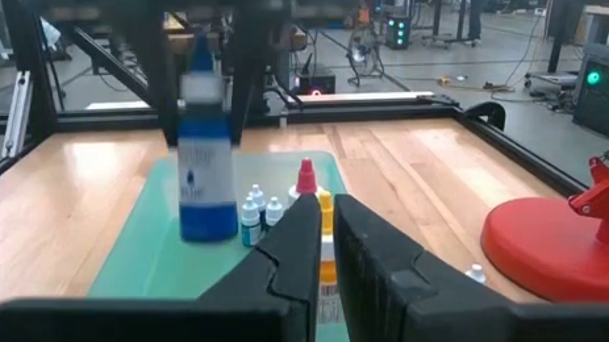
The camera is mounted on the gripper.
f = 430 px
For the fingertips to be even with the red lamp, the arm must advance twenty-two centimetres.
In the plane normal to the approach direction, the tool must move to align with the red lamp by twenty-three centimetres to the right and fifteen centimetres down.
